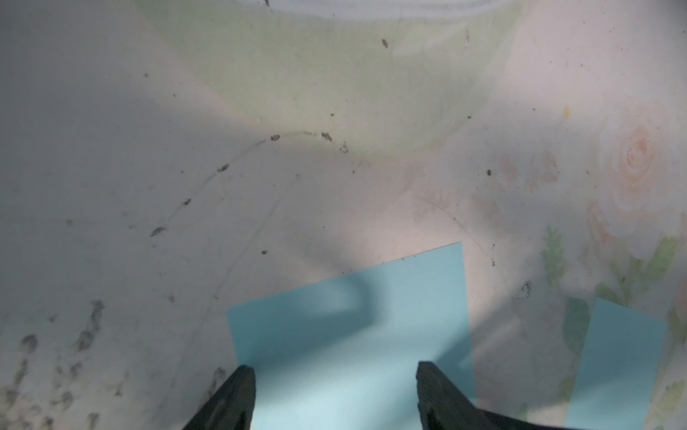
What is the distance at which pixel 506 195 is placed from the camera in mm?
139

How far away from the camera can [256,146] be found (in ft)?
0.306

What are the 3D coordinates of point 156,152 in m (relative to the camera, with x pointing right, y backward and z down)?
(-0.062, -0.083, -0.025)

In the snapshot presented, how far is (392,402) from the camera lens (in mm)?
121

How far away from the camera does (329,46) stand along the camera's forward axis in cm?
10.0

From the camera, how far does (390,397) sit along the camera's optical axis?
121 millimetres

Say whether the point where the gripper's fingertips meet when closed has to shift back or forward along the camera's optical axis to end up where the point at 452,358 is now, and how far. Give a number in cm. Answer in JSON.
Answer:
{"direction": "forward", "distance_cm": 3.7}

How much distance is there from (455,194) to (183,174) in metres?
0.124

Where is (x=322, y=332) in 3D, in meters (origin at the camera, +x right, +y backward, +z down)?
(-0.006, -0.106, 0.042)

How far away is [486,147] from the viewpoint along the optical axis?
0.131 meters

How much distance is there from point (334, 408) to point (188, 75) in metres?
0.140

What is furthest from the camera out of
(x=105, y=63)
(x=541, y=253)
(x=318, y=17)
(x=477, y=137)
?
(x=541, y=253)

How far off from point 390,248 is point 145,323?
0.330 feet

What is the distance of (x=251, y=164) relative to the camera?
9.3 centimetres

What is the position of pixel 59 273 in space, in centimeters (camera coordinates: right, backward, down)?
(-8.8, -7.7, 1.3)

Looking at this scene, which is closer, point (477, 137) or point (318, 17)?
point (318, 17)

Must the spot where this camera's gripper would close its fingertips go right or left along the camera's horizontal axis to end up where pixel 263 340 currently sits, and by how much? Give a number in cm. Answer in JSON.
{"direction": "left", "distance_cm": 2.9}

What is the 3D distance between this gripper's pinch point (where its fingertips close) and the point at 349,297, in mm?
27

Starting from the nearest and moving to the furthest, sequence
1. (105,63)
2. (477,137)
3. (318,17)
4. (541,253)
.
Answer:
1. (105,63)
2. (318,17)
3. (477,137)
4. (541,253)

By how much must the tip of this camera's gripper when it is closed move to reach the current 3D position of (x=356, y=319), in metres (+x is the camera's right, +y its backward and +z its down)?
(0.010, -0.016, -0.012)

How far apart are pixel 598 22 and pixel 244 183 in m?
0.238

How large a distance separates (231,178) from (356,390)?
0.104m

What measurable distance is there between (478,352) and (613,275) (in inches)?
5.49

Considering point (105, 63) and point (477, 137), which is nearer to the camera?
point (105, 63)

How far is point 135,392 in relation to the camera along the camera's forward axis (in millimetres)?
85

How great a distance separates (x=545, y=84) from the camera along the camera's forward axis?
14.3 centimetres

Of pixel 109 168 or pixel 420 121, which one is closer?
pixel 109 168
